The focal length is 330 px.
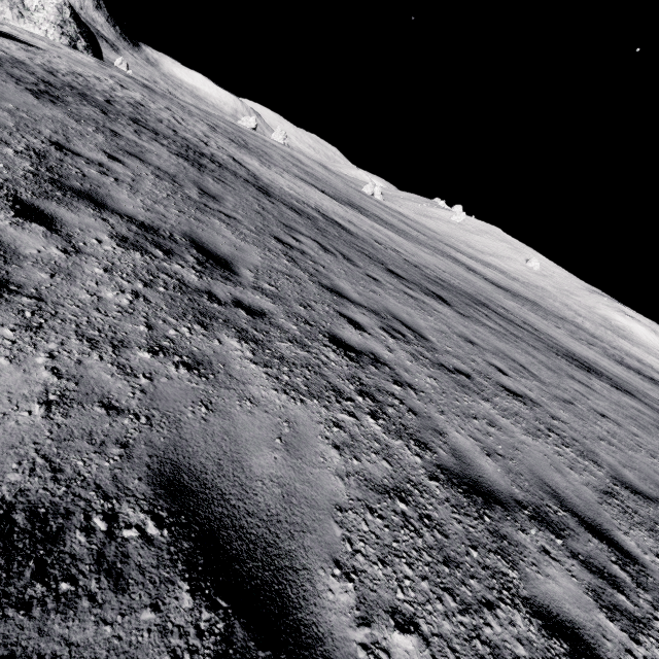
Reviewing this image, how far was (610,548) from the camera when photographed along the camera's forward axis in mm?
3475

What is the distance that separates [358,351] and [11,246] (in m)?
3.67

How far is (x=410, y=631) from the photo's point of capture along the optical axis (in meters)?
1.74

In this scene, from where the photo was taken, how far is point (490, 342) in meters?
9.55

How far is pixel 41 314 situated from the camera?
7.52ft

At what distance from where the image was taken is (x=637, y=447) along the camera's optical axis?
756 cm

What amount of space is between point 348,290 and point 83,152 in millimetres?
5439

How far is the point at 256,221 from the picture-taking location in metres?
8.06

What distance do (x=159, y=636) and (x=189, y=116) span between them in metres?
34.1

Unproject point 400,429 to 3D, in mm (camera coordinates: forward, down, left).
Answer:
(3377, 1029, -723)

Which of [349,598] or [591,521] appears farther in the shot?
[591,521]

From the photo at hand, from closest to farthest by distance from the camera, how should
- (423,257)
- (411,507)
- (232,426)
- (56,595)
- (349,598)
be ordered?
(56,595) → (349,598) → (232,426) → (411,507) → (423,257)

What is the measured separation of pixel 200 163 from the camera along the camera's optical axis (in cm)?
1122

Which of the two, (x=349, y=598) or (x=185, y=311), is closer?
(x=349, y=598)

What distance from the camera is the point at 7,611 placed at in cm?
112

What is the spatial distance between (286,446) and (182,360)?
1.06 m

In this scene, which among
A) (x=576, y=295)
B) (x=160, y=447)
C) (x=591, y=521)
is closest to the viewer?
(x=160, y=447)

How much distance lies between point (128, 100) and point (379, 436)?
21278 millimetres

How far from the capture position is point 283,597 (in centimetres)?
158

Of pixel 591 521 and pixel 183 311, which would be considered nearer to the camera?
pixel 183 311

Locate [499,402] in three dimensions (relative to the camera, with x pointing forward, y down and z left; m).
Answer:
(5.67, 1.25, -2.93)

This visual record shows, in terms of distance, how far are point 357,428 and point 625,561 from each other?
3.19 metres

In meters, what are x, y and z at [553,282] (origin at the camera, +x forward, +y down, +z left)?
(77.00, -10.95, -52.34)
